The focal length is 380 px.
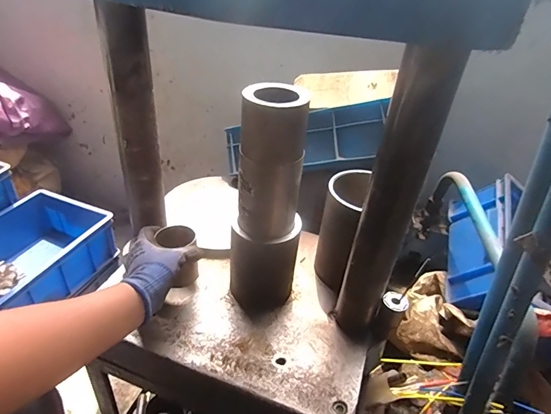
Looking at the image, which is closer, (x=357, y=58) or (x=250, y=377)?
(x=250, y=377)

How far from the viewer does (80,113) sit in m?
1.36

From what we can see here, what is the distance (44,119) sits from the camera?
127.8cm

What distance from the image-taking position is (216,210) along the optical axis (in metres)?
0.92

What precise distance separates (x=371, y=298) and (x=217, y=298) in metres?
0.26

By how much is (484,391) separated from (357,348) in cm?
17.5

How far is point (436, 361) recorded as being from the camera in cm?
71.8

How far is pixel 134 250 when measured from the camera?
1.903 ft

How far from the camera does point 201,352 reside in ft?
1.90

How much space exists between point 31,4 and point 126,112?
109.0 centimetres

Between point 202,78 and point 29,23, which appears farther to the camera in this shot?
point 29,23

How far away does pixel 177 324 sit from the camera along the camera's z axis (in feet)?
2.01

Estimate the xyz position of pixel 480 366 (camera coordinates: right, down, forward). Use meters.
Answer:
(0.270, 0.210, 0.516)

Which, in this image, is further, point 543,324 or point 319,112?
point 319,112

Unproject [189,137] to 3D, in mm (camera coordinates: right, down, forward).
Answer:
(-290, -235, 1281)

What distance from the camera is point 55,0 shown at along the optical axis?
4.100 ft

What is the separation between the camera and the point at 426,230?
3.071 ft

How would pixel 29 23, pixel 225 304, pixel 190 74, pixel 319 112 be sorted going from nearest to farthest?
pixel 225 304, pixel 319 112, pixel 190 74, pixel 29 23

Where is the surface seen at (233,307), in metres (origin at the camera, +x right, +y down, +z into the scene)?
(-0.073, 0.172, 0.653)

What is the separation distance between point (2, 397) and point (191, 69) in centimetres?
101.4

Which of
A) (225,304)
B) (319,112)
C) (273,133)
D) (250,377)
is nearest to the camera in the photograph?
(273,133)

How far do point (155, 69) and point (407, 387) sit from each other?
1.07 m

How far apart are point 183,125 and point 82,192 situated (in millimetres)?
603
